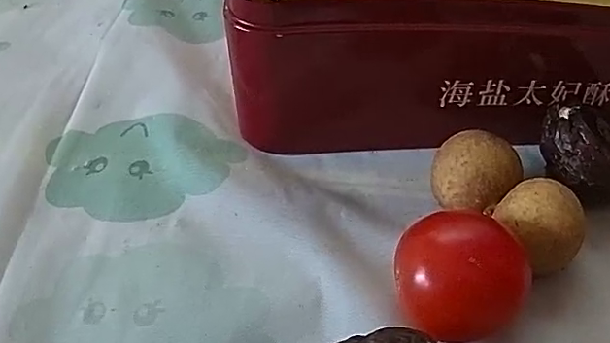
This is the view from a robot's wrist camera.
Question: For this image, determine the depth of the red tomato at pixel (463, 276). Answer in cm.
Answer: ~12.3 centimetres

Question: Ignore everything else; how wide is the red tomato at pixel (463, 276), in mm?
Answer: ~29 millimetres

